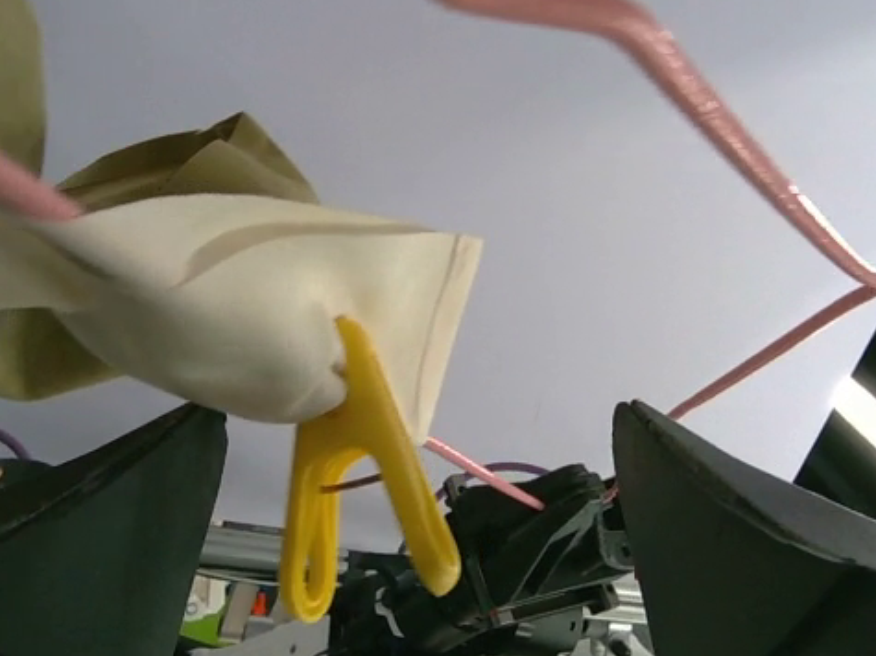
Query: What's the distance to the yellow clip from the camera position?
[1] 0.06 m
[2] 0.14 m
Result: 2
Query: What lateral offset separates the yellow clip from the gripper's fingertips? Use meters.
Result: Left by 0.01 m.
